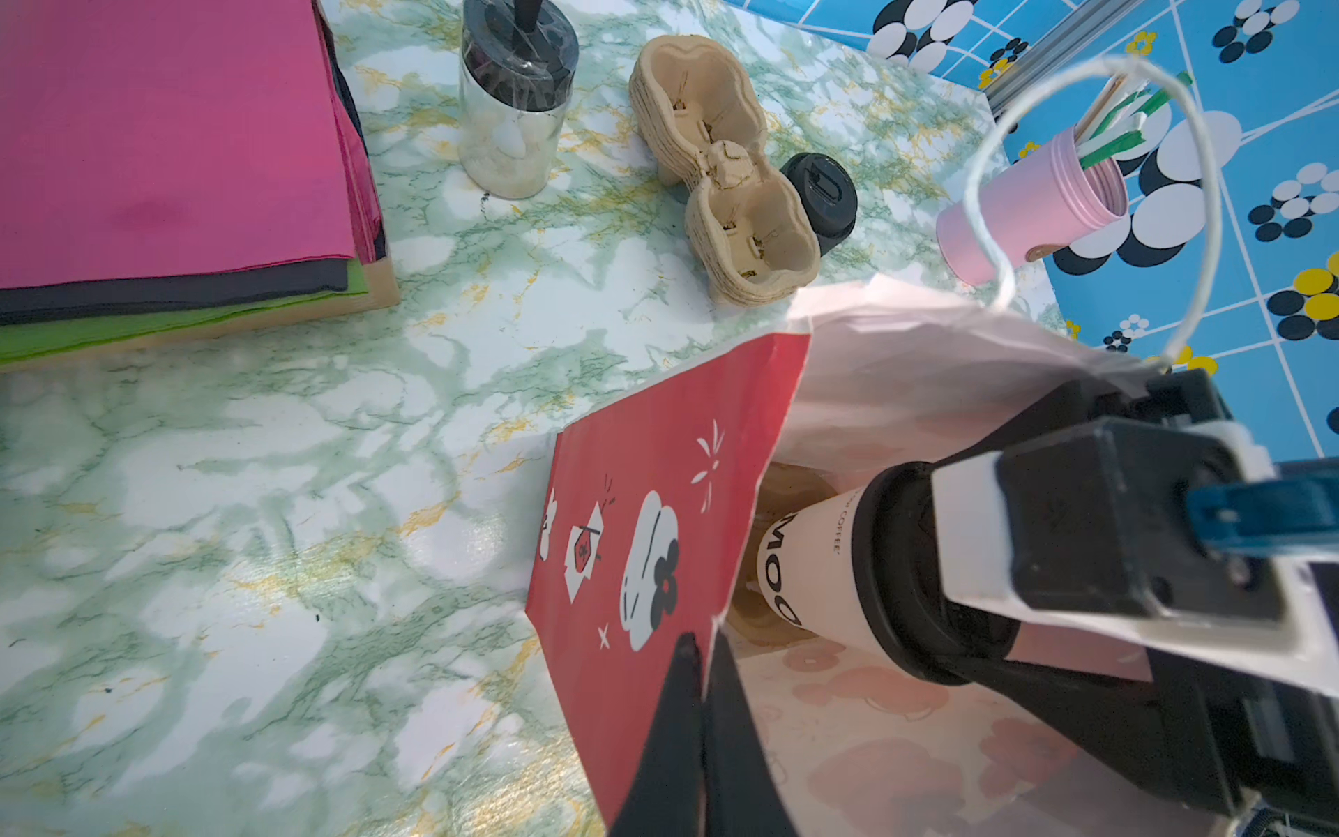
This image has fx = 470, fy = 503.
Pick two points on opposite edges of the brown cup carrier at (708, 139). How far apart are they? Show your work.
Physical size: about 21.6 cm
Edges: (664, 36), (778, 299)
Size in pixels = sqrt((778 - 664)^2 + (299 - 36)^2) = 287 px
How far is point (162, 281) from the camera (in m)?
0.21
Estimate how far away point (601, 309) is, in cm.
36.6
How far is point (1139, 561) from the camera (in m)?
0.08
